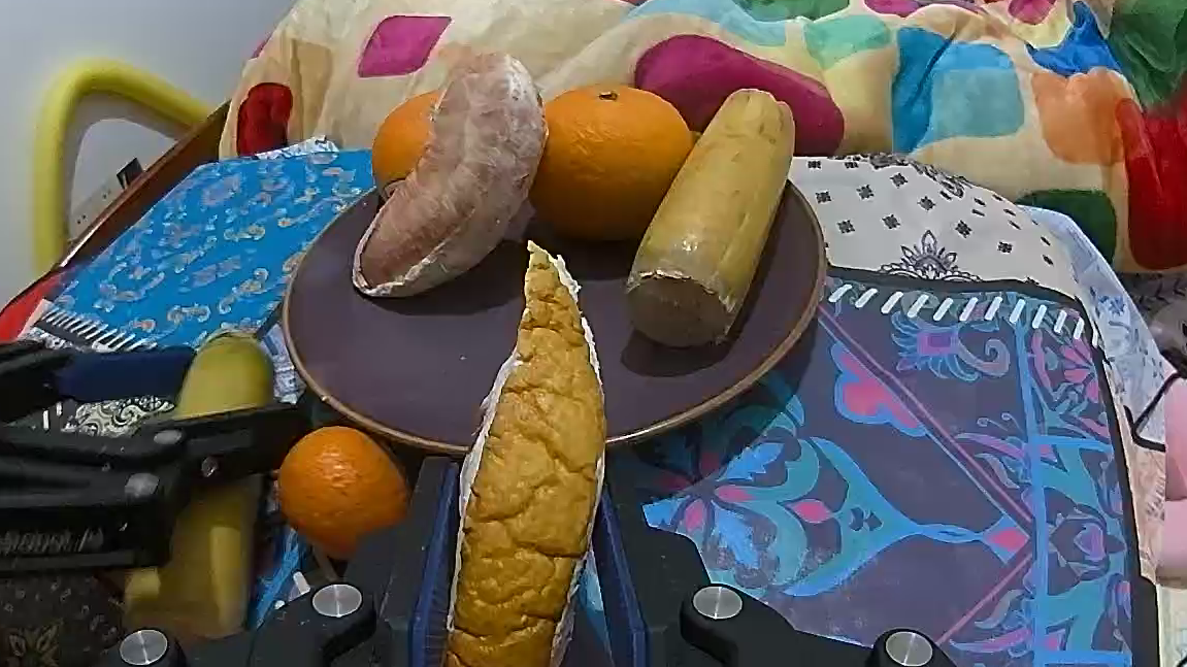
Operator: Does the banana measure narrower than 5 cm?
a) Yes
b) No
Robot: a) Yes
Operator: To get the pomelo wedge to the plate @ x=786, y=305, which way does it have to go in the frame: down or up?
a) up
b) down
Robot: b) down
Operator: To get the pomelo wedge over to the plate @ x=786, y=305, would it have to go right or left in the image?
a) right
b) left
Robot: a) right
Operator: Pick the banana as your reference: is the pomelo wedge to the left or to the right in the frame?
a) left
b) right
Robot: a) left
